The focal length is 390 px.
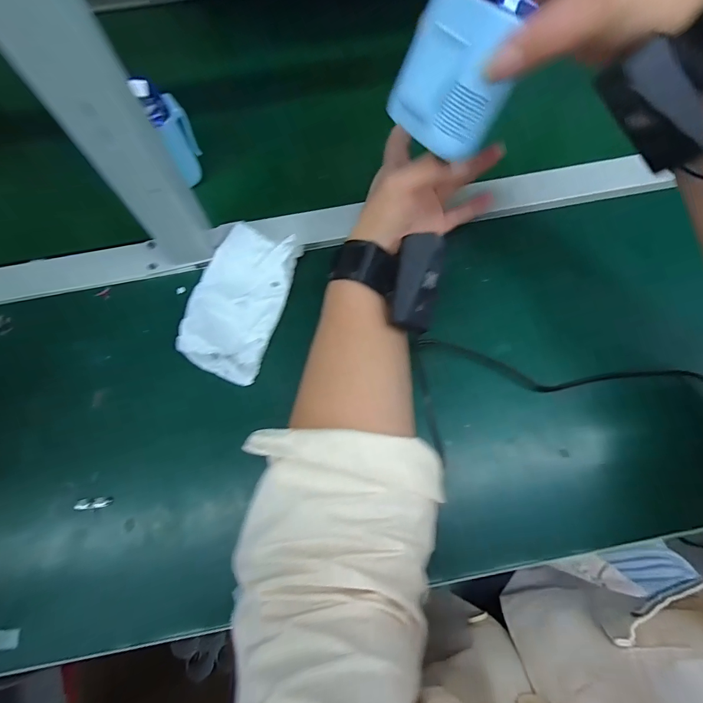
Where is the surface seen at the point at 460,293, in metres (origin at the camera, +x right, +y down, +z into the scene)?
(0.095, -0.050, 0.342)

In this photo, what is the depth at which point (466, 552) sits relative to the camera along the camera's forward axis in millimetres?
299

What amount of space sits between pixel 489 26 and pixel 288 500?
27.9cm

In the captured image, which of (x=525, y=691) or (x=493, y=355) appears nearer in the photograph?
(x=525, y=691)

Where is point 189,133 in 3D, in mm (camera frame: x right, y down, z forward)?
(-162, -217, 391)

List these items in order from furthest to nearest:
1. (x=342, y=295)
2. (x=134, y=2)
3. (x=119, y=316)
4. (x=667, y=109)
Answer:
(x=134, y=2)
(x=119, y=316)
(x=342, y=295)
(x=667, y=109)

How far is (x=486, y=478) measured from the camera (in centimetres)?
31.1

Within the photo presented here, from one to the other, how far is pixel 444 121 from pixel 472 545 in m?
0.299

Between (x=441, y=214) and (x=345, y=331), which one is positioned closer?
(x=345, y=331)

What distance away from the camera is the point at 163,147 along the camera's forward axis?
0.946ft

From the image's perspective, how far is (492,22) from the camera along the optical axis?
208 mm

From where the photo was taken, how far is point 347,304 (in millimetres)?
290

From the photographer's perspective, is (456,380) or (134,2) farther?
(134,2)

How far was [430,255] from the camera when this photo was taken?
0.922 ft

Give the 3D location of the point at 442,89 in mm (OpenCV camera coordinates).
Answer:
(54, -156, 234)

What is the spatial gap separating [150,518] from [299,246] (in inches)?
10.26

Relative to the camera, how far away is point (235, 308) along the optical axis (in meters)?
0.348

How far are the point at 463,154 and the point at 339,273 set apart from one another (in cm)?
11.7

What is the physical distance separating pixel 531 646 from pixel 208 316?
12.94 inches

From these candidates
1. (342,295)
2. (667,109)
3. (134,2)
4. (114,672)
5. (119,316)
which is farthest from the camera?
(114,672)

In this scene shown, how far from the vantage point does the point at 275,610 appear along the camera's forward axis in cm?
20.3

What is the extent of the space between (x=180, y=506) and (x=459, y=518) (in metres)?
0.218

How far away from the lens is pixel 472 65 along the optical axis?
22.1cm
